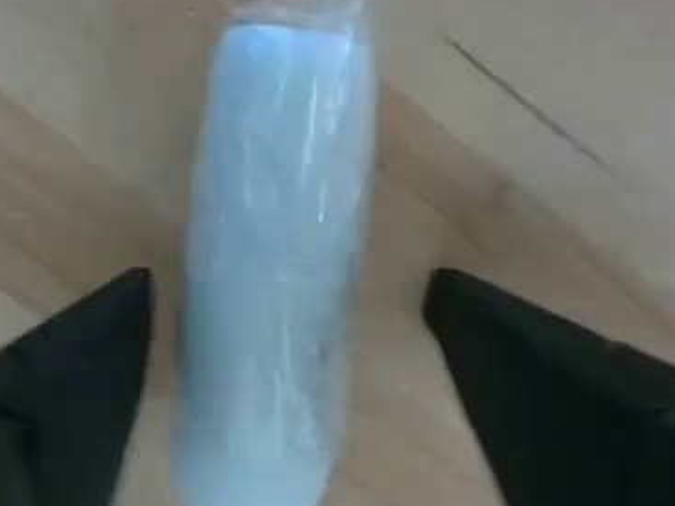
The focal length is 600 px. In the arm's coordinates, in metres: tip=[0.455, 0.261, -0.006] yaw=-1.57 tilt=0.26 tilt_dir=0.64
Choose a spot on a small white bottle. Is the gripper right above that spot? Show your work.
Small white bottle: pixel (276, 258)
Spot straight below the gripper: (311, 301)
Offset right in the picture: about -0.004 m
Offset up in the picture: about 0.013 m
Picture right, in the arm's axes = (cos(yaw), sin(yaw)) = (cos(-1.57), sin(-1.57)) = (0.001, -1.000)
Picture up, in the arm's axes = (-sin(yaw), cos(yaw)) = (1.000, 0.001)
Move = offset right * picture right + offset up * picture up = -0.004 * (0.001, -1.000) + 0.013 * (1.000, 0.001) = (0.013, 0.004) m
Goal = tip + move = (0.455, 0.261) + (0.013, 0.004) = (0.468, 0.265) m
Length of the move = sqrt(0.013^2 + 0.004^2) = 0.014 m
Lined up (within 0.02 m)? 0.014 < 0.02, so yes
